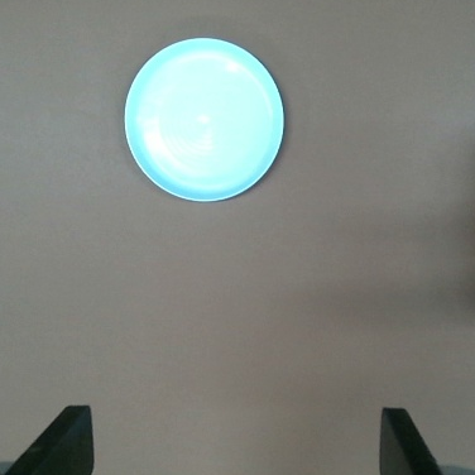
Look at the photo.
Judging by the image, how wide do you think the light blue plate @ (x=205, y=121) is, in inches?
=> About 7.3 inches across.
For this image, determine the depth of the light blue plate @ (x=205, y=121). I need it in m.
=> It's 0.585 meters away.
